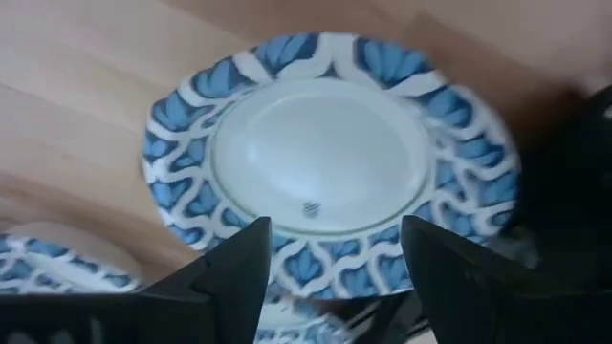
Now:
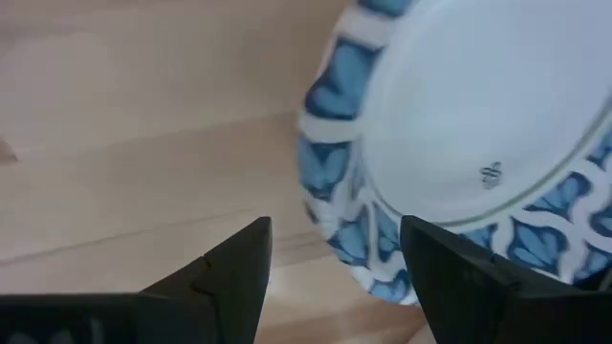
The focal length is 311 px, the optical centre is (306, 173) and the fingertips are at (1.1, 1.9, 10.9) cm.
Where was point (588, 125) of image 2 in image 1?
[384, 218]
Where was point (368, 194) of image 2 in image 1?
[201, 173]
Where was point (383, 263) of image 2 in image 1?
[185, 217]
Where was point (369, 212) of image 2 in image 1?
[194, 183]
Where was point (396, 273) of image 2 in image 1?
[192, 227]
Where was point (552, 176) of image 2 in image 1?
[346, 233]
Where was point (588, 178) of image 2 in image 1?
[360, 248]
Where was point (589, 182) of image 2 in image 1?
[359, 250]
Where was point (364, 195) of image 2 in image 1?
[195, 172]
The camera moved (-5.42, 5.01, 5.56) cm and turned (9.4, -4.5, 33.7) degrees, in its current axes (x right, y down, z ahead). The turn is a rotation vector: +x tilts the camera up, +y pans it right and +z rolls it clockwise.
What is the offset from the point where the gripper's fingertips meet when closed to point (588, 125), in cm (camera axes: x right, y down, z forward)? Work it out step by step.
Same point in image 1: (384, 218)
Lens distortion: small
With the camera's turn undone = (384, 218) rotated by (-9.4, 4.5, -33.7) degrees = (439, 209)
Shift in x = 439 - 588 = -149 px
Pixels from centre = 439 - 306 = 133 px
Depth = (focal length * move right - pixels from centre * move ahead) / shift = (311 * (-5.42) - 133 * 5.56) / (-149) = (-1685.62 - 739.48) / (-149) = -2425.1 / (-149) = 16.3 cm
Right of the camera ≈ 15.0 cm
Down from the camera ≈ -2.5 cm
From the fingertips = (right, down, depth) - fingertips = (15.0, -2.5, 16.3) - (1.1, 1.9, 10.9) = (13.9, -4.4, 5.4) cm
If I closed now, would that point be between the fingertips? no
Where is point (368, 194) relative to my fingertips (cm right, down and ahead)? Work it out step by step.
Same point in image 1: (201, 173)
Lens distortion: small
With the camera's turn undone = (201, 173) rotated by (-9.4, 4.5, -33.7) degrees = (256, 273)
Shift in x = 256 - 368 = -112 px
Pixels from centre = 256 - 306 = -50 px
Depth = (focal length * move right - pixels from centre * move ahead) / shift = (311 * (-5.42) - (-50) * 5.56) / (-112) = (-1685.62 - (-278)) / (-112) = -1407.62 / (-112) = 12.6 cm
Right of the camera = (x - centre x) * depth / focal length = (368 - 306) * 12.6 / 311 = 2.5 cm
Down from the camera = (y - centre y) * depth / focal length = (194 - 173) * 12.6 / 311 = 0.9 cm
From the fingertips = (right, down, depth) - fingertips = (2.5, 0.9, 12.6) - (1.1, 1.9, 10.9) = (1.4, -1.0, 1.7) cm
If I closed now, would that point be between the fingertips? no
